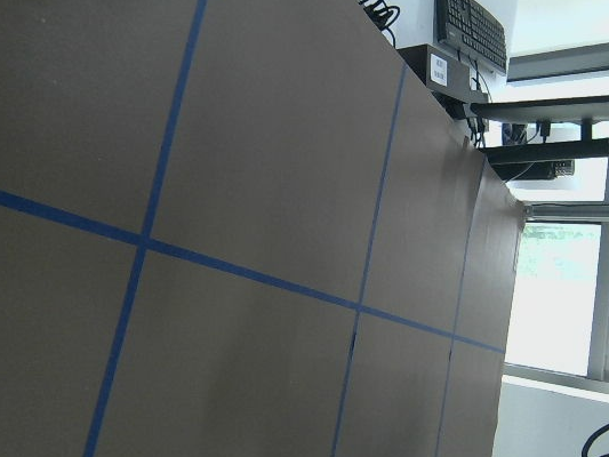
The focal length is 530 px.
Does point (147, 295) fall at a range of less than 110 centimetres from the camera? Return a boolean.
True
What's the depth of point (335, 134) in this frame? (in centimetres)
It's roughly 70.3 centimetres from the lens.
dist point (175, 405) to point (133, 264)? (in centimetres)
The distance is about 14.6 centimetres.
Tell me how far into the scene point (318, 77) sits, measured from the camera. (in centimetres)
66.7 centimetres or so.
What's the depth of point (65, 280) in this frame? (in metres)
Its depth is about 0.409 metres.
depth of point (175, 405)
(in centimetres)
It's about 50.1 centimetres away.
